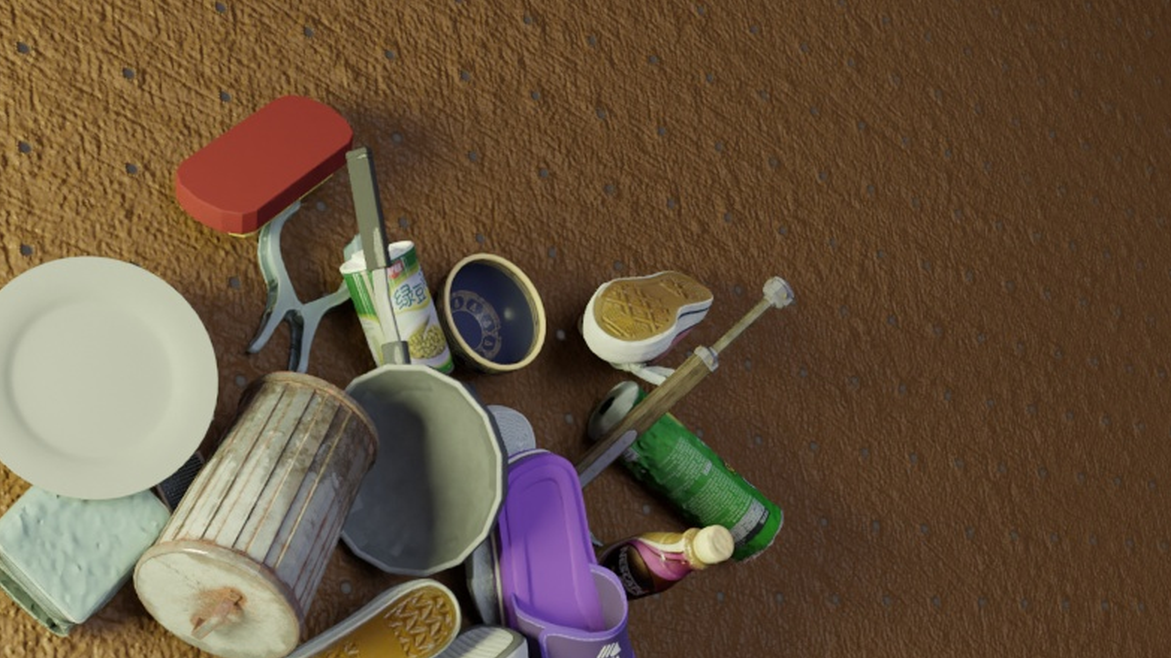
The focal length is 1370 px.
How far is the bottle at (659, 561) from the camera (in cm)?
127.8
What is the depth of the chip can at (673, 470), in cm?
138.9
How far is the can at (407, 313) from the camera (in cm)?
121.1
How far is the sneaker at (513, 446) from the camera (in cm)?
123.1
